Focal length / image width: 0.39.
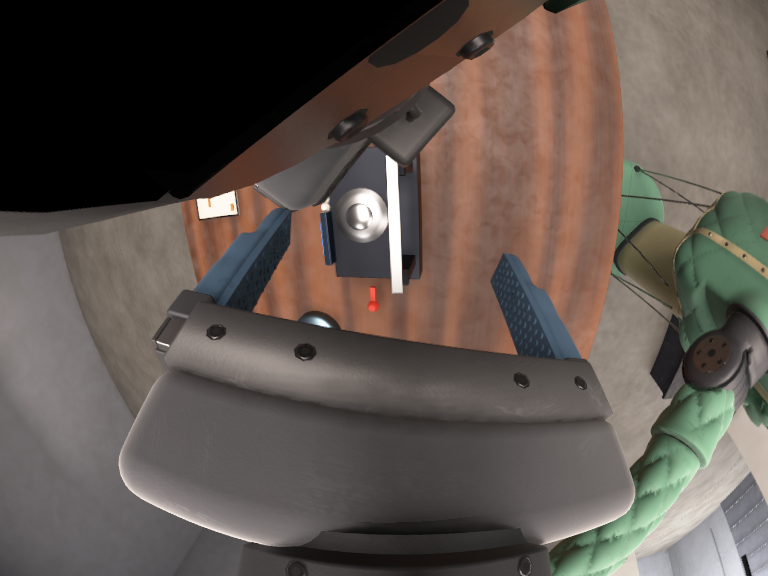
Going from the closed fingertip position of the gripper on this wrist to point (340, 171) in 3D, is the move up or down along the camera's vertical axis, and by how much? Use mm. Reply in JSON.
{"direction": "up", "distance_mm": 28}

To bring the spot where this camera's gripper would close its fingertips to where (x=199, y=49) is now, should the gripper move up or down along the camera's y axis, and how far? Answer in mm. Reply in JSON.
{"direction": "up", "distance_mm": 32}

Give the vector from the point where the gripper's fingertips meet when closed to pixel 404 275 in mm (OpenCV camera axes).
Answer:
(21, 4, 260)

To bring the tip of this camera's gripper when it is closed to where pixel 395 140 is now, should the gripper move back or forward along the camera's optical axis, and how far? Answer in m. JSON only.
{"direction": "back", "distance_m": 0.050}

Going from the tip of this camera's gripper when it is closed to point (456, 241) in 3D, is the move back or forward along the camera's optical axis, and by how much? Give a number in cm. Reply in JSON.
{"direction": "forward", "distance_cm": 35.2}

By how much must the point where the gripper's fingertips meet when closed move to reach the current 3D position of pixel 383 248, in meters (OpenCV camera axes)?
(-0.008, -0.044, 0.339)

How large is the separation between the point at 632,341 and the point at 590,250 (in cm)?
142.3

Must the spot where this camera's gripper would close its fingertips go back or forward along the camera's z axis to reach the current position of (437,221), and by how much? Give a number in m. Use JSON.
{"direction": "forward", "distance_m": 0.346}

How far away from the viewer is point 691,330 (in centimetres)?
43.5

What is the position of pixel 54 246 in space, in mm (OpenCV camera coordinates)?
(-4459, -562, 2221)

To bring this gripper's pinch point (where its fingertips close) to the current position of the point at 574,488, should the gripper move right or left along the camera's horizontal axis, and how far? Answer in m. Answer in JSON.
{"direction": "right", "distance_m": 0.031}

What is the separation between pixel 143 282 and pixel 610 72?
9.869 ft

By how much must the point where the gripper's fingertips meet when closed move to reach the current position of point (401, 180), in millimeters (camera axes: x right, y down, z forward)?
(20, -144, 289)

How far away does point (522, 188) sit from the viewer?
0.44m

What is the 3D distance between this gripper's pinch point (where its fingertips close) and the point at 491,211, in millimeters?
378

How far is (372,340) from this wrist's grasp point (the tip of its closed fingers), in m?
0.09

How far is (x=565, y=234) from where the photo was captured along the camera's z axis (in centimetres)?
45.1

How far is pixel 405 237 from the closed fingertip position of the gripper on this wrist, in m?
0.33

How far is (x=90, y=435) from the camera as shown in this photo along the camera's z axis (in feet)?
8.40
